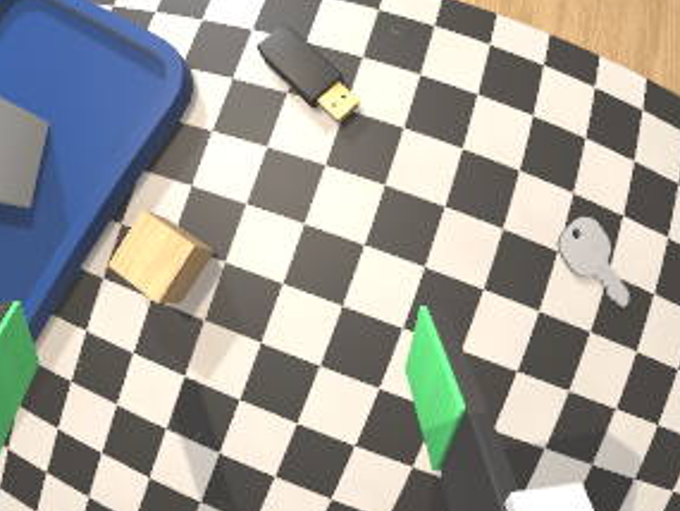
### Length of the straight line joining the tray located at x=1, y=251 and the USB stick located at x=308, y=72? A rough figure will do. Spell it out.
Sixteen centimetres

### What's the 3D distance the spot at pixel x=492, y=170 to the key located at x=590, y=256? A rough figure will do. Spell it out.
Five centimetres

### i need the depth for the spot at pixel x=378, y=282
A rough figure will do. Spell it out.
Twenty centimetres

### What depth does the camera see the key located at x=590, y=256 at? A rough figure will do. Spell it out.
Nineteen centimetres

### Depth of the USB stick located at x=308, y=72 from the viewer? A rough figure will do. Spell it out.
Twenty centimetres

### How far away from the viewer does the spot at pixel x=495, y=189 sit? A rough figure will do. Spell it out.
Twenty centimetres

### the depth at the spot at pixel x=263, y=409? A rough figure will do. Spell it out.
Twenty centimetres

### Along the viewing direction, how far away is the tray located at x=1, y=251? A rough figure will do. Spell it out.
Twenty-one centimetres

